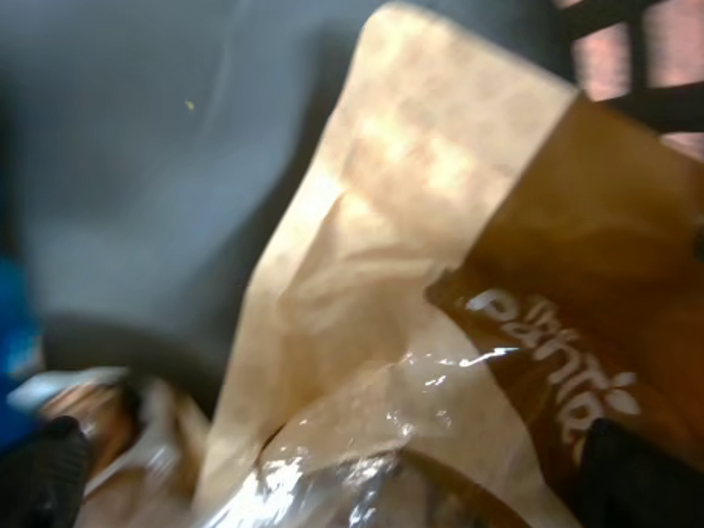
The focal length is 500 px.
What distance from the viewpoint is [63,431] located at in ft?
0.269

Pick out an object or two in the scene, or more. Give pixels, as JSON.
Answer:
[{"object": "crumpled wrapper", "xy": [124, 430]}]

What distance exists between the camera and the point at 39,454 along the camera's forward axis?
0.243ft

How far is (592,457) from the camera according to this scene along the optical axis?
8.5 cm

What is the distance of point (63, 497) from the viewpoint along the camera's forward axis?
8.2 centimetres
